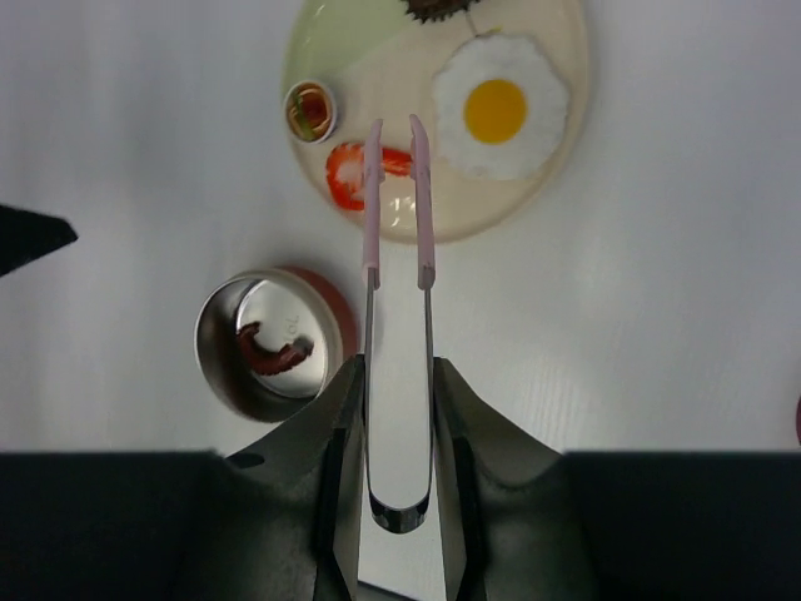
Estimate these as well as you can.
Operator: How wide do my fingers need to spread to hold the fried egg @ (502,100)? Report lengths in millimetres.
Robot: 83 millimetres.
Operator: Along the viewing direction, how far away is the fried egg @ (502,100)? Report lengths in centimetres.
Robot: 31 centimetres.
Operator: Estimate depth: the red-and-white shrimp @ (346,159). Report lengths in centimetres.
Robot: 34 centimetres.
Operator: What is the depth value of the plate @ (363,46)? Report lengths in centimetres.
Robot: 34 centimetres.
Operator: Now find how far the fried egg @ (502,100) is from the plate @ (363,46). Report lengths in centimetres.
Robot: 11 centimetres.
